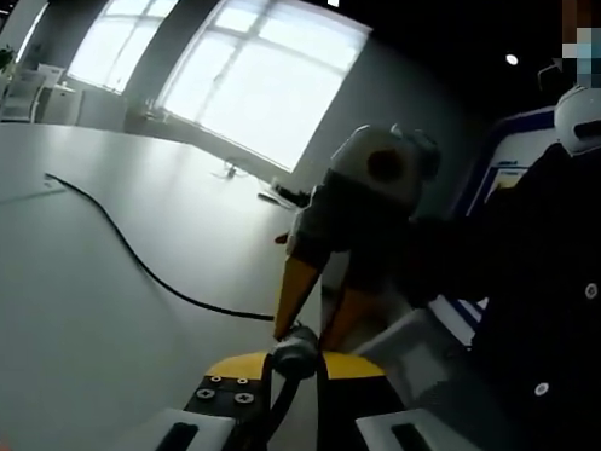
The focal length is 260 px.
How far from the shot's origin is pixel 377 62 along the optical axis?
209.2 cm

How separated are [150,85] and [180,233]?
9.693ft

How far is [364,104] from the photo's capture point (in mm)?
2183

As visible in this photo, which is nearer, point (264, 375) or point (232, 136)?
point (264, 375)

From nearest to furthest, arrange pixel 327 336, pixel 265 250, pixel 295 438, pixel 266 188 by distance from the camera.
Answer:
pixel 327 336 < pixel 295 438 < pixel 265 250 < pixel 266 188

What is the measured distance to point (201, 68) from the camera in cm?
232.2

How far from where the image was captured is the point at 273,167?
2396 mm

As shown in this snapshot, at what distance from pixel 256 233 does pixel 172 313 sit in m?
0.475

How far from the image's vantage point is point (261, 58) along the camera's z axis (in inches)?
88.57

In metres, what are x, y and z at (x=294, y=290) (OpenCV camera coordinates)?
(-0.003, 0.038, 0.145)

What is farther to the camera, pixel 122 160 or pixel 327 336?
pixel 122 160

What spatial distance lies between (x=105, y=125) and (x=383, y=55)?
99.15 inches

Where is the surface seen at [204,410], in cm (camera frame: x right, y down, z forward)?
(-2.9, 5.7, 6.0)

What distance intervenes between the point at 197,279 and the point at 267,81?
8.081 feet

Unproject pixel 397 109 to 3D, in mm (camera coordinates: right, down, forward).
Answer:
(924, -1114, 2146)

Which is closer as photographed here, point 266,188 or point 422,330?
point 422,330

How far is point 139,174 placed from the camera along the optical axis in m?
0.673

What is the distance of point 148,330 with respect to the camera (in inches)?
9.21

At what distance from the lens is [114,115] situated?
1346 mm

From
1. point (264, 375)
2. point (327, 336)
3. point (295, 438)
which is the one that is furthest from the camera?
point (295, 438)

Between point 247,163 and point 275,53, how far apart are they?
1232mm

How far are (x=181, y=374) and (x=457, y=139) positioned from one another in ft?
8.965

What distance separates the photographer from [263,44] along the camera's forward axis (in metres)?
2.216
